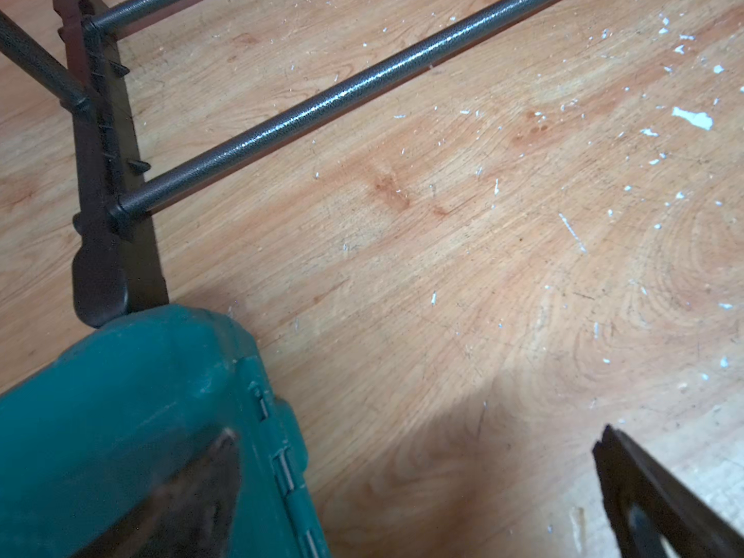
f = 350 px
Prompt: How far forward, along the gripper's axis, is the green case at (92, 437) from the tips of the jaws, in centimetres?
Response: 0.9 centimetres.

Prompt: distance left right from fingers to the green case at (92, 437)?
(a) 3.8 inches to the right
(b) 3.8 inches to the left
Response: b

